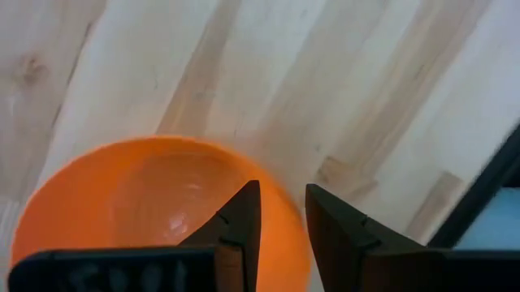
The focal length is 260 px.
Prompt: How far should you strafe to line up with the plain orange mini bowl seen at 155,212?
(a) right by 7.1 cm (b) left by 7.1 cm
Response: b

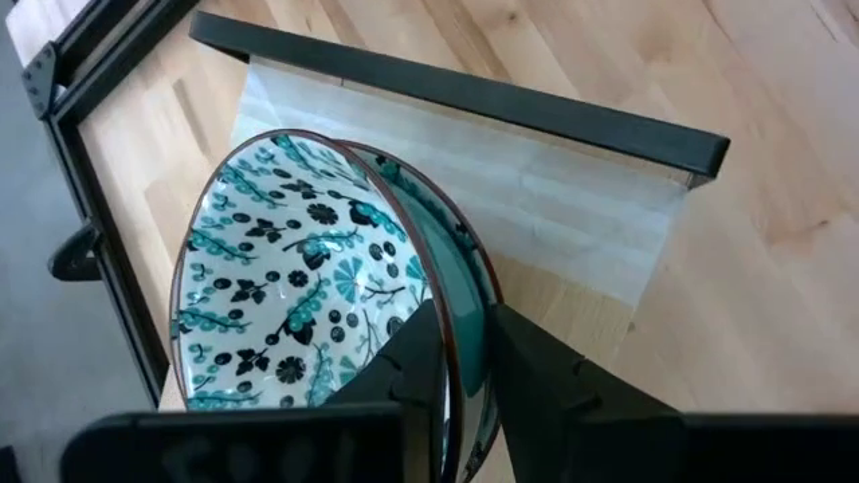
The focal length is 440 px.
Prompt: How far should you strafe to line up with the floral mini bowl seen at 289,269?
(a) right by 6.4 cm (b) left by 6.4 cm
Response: b

